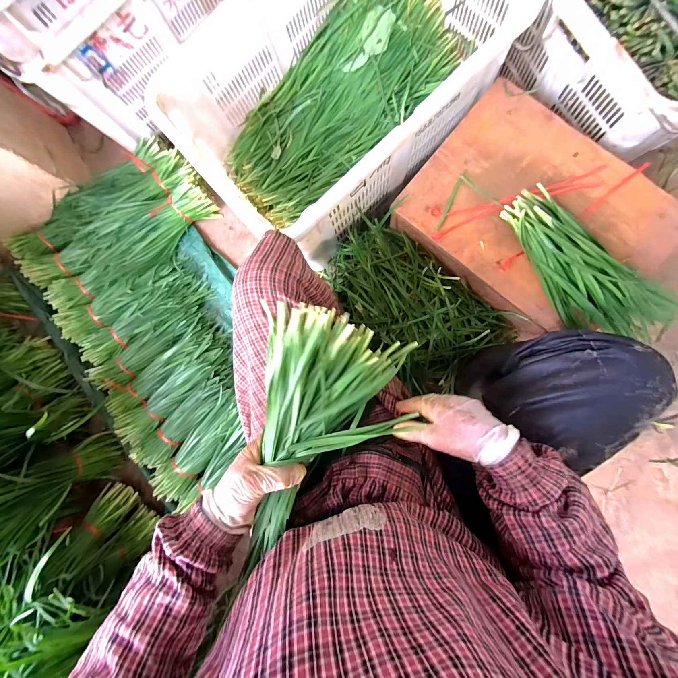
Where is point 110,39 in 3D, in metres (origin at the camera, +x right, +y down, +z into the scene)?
(-0.522, -0.683, 0.668)

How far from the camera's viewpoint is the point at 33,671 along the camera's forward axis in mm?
528

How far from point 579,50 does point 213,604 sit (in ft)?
3.32

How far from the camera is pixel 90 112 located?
760 mm

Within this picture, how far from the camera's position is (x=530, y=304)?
53.9 centimetres

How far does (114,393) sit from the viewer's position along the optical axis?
2.820 ft

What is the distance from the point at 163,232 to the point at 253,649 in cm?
98.1

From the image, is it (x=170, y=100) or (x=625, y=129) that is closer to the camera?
(x=625, y=129)

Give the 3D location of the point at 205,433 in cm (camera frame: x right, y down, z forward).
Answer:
(-37.2, 26.4, 81.9)

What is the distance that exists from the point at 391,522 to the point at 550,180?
0.65 metres

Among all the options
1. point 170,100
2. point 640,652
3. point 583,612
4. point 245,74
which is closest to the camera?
point 640,652

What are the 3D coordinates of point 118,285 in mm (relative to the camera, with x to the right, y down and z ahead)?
(-660, -160, 877)

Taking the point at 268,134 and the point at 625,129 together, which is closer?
the point at 625,129

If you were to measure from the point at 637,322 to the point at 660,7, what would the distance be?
0.51m

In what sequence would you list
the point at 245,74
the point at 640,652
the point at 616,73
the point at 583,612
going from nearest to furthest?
the point at 640,652
the point at 583,612
the point at 616,73
the point at 245,74

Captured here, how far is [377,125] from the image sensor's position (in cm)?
72.3

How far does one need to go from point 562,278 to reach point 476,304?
18.9 centimetres

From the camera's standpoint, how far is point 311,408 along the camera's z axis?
0.34m

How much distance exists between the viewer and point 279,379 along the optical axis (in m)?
0.32

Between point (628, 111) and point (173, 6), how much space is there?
980 mm

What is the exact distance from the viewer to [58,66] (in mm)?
647

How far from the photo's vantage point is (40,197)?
0.85 metres

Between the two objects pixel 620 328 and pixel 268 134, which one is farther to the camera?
pixel 268 134
